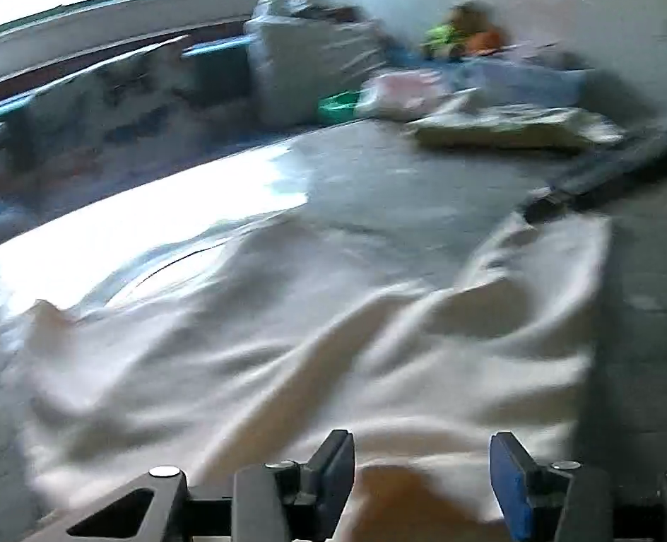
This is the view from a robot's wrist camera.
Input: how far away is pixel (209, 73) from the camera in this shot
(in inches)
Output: Its depth is about 76 in.
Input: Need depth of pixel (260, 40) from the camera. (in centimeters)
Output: I'd estimate 197 cm.
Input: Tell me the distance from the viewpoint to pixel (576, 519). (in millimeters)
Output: Around 74 mm.
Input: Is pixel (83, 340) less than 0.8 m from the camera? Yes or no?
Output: Yes
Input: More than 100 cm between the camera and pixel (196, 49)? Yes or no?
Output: Yes
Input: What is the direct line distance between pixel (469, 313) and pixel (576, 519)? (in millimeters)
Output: roughly 241 mm
